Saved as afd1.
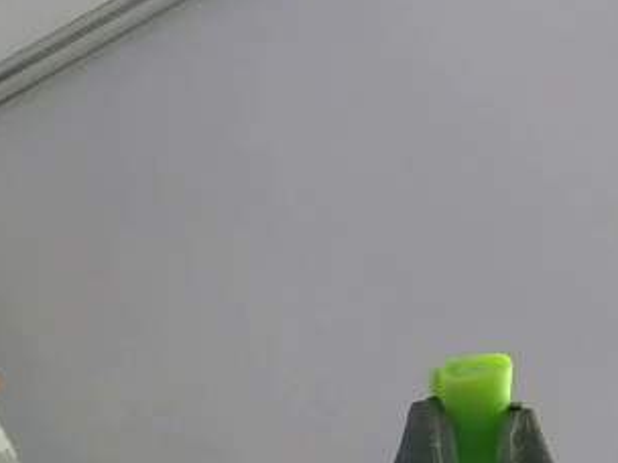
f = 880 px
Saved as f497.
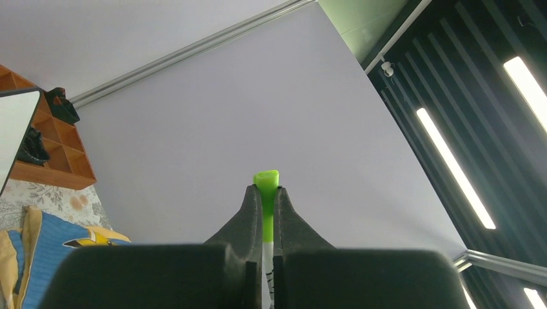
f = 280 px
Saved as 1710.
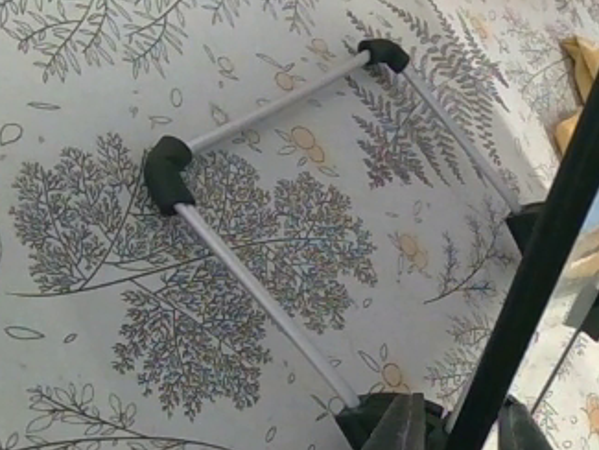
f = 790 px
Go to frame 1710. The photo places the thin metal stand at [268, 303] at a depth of 9.5 inches.
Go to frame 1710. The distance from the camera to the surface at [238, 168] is 11.3 inches.
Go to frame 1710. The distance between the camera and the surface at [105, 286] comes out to 9.3 inches.
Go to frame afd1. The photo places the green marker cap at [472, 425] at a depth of 5.0 inches.
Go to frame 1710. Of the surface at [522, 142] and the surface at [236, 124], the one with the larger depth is the surface at [522, 142].
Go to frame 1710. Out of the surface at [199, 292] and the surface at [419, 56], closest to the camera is the surface at [199, 292].
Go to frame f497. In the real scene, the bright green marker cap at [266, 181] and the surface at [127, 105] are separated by 36.7 inches, point to point.
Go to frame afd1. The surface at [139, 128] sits 38.1 inches from the camera.
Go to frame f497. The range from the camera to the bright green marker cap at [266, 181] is 5.3 inches.
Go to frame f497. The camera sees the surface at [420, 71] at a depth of 92.8 inches.
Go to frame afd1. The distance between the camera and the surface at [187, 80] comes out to 38.1 inches.
